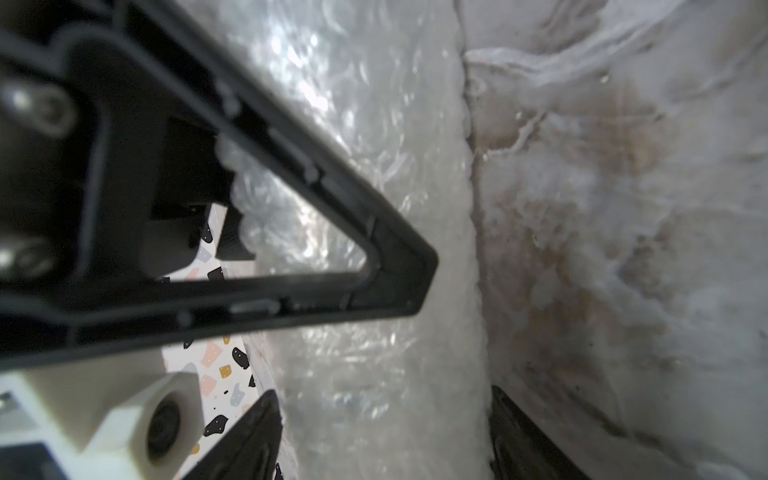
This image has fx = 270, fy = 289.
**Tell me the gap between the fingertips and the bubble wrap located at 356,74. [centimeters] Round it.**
9 centimeters, roughly.

